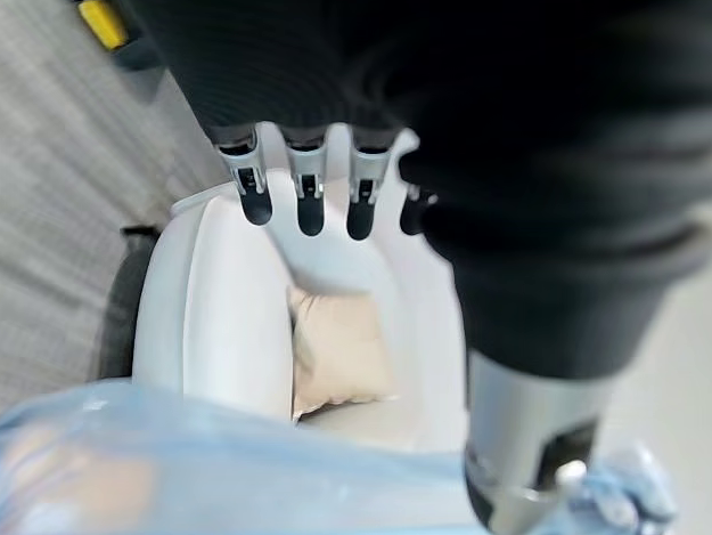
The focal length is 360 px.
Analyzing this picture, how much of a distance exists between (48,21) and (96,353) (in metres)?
0.811

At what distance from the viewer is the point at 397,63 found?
0.056m

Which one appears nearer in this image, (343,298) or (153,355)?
(153,355)

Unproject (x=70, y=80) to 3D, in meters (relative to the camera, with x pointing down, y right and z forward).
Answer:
(-0.460, -0.704, 0.915)

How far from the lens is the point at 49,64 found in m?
0.870

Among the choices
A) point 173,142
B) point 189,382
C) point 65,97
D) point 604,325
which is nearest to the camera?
point 604,325

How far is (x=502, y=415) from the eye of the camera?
6.7 cm

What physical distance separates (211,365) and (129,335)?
375mm

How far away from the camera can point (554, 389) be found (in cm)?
6.0

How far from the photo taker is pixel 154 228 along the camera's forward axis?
104.5 cm

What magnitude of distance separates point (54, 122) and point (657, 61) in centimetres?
112.5

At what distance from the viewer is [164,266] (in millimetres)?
777

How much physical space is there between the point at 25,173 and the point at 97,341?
14.66 inches

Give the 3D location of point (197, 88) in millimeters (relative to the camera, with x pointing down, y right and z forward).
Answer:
(-41, -36, 85)

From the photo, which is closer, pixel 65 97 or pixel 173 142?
pixel 65 97

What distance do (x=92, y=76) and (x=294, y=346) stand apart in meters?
0.897

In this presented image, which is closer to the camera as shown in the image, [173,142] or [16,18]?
[16,18]

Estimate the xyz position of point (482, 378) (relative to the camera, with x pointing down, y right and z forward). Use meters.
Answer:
(0.022, 0.025, 0.068)

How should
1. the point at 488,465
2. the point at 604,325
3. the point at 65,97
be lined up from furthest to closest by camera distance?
the point at 65,97, the point at 488,465, the point at 604,325

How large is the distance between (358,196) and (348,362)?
0.818 metres

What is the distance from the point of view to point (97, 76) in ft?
3.307

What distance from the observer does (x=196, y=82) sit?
8.3cm

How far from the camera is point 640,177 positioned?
4.7 cm
